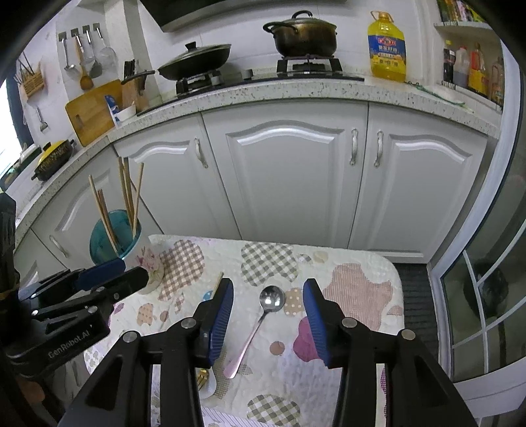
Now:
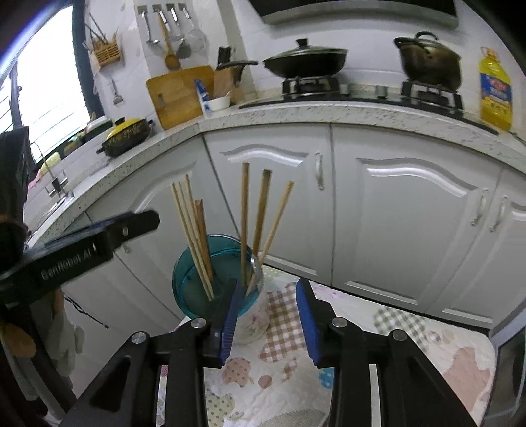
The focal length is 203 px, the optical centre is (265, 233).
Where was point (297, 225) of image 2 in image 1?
[199, 203]
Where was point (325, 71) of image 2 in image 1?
[210, 67]
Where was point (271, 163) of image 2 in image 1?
[165, 155]
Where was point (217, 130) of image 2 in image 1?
[121, 138]
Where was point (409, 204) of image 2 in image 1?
[281, 160]
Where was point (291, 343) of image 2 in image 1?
[179, 282]
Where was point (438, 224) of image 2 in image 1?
[315, 171]
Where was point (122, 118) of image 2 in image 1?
[49, 143]
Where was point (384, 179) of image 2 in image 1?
[253, 145]
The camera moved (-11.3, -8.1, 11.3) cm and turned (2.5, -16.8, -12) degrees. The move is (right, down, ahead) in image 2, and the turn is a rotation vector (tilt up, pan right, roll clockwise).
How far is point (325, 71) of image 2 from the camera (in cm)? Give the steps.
In image 1: (210, 67)
Lens distortion: too large to triangulate
Estimated depth ≈ 50.1 cm
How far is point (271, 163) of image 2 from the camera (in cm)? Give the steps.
In image 1: (165, 155)
Lens distortion: too large to triangulate
Estimated depth ≈ 57.2 cm
